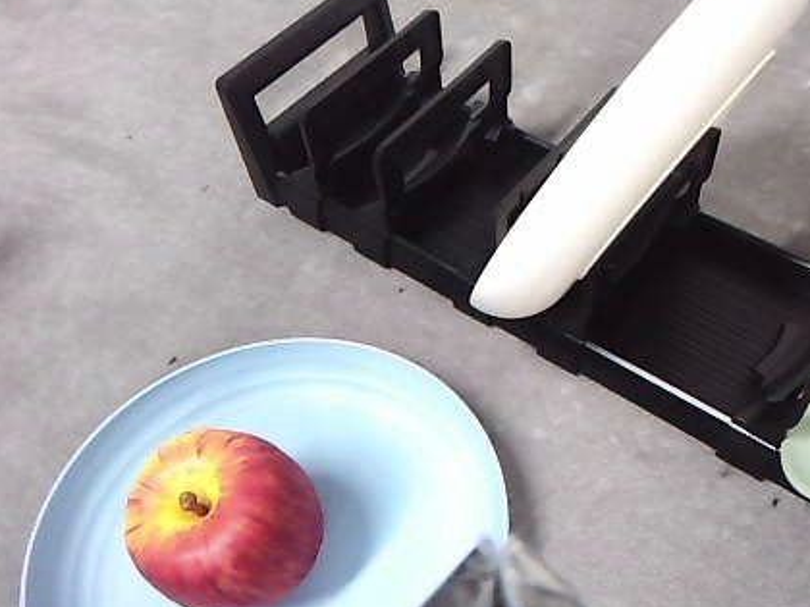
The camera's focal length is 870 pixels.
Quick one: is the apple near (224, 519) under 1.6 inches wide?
Nope
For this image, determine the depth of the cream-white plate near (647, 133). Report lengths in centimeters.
27.7 centimeters
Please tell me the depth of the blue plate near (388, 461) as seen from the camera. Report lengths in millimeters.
396 millimeters
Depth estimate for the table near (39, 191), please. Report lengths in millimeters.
517 millimeters
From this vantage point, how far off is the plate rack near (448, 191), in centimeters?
49.2 centimeters
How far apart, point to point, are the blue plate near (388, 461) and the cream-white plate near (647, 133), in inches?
7.5 inches
